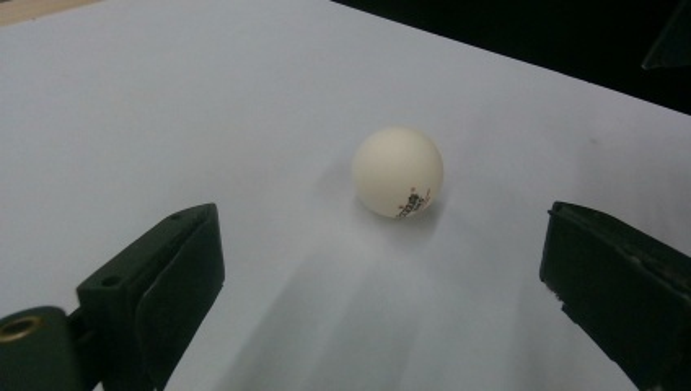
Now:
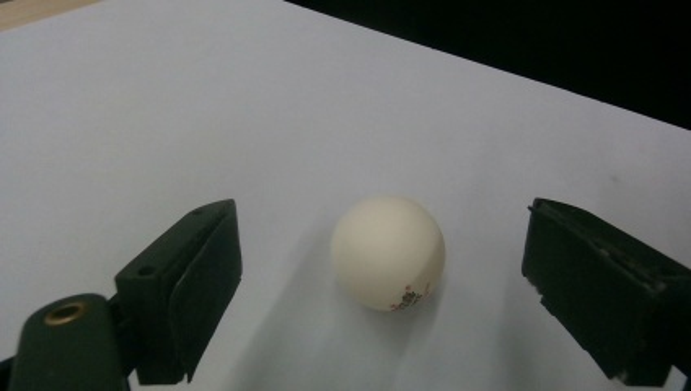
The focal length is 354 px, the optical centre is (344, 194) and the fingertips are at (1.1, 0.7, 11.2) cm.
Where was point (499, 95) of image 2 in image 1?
[498, 75]
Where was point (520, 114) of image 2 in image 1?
[515, 90]
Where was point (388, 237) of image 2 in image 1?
[398, 150]
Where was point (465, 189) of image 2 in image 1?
[464, 144]
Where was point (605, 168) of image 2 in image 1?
[586, 133]
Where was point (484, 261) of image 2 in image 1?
[478, 195]
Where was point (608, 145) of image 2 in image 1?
[591, 116]
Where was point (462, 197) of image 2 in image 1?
[461, 150]
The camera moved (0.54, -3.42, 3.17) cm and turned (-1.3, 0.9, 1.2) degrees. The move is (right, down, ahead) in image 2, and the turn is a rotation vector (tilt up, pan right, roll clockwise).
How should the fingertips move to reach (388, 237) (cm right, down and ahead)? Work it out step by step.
Same point in image 1: (398, 150)
Lens distortion: small
With the camera's turn undone = (398, 150) rotated by (1.3, -0.9, -1.2) degrees = (391, 141)
Parallax in y = 141 - 237 = -96 px
Pixels from centre = 141 - 194 = -53 px
Depth = (focal length * move down - pixels from centre * move ahead) / parallax = (354 * (-3.42) - (-53) * 3.17) / (-96) = (-1210.68 - (-168.01)) / (-96) = -1042.67 / (-96) = 10.9 cm
Right of the camera = (x - centre x) * depth / focal length = (388 - 344) * 10.9 / 354 = 1.4 cm
Down from the camera = (y - centre y) * depth / focal length = (237 - 194) * 10.9 / 354 = 1.3 cm
Offset = (right, down, depth) - fingertips = (1.4, 1.3, 10.9) - (1.1, 0.7, 11.2) = (0.3, 0.6, -0.3) cm
Between the fingers? yes
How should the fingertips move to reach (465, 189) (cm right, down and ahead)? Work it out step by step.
Same point in image 1: (464, 144)
Lens distortion: small
With the camera's turn undone = (464, 144) rotated by (1.3, -0.9, -1.2) degrees = (457, 134)
Parallax in y = 134 - 189 = -55 px
Pixels from centre = 134 - 194 = -60 px
Depth = (focal length * move down - pixels from centre * move ahead) / parallax = (354 * (-3.42) - (-60) * 3.17) / (-55) = (-1210.68 - (-190.2)) / (-55) = -1020.48 / (-55) = 18.6 cm
Right of the camera = (x - centre x) * depth / focal length = (465 - 344) * 18.6 / 354 = 6.4 cm
Down from the camera = (y - centre y) * depth / focal length = (189 - 194) * 18.6 / 354 = -0.3 cm
Offset = (right, down, depth) - fingertips = (6.4, -0.3, 18.6) - (1.1, 0.7, 11.2) = (5.3, -1.0, 7.4) cm
Between the fingers? no
